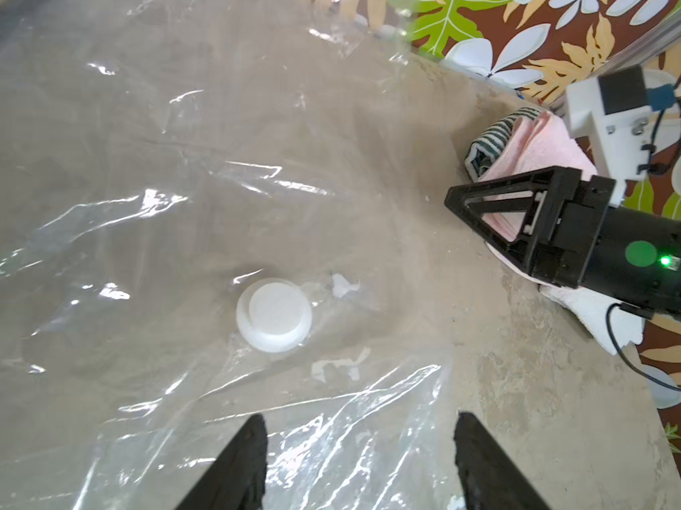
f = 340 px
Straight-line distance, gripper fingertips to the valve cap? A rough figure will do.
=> 16 centimetres
